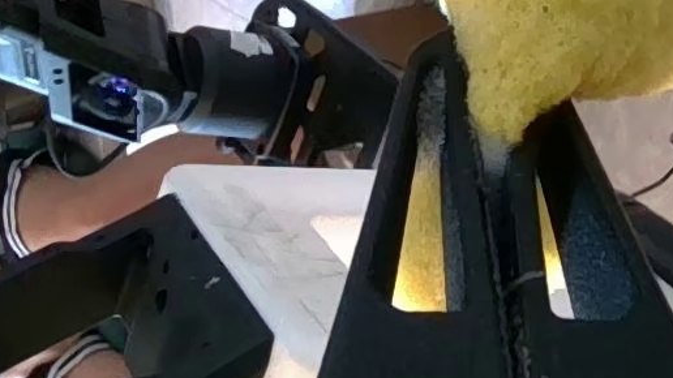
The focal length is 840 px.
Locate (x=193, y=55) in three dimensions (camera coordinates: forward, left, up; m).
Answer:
(0.637, 0.108, 0.103)

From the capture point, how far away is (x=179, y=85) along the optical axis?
62.1cm

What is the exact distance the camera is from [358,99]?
0.640 metres

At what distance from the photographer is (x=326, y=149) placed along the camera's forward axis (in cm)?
66.8

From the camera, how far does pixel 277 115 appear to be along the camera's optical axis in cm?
67.9

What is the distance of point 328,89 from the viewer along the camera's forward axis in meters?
0.669

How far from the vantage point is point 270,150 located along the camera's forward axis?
27.08 inches

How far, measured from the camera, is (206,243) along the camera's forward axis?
32.2cm

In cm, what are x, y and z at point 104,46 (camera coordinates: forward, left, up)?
(55.9, 15.3, 9.6)

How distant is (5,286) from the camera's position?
320 millimetres

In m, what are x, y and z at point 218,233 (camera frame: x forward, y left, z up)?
(0.328, 0.045, -0.016)

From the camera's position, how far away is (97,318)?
346 millimetres

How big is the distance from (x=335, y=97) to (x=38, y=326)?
36.6 cm
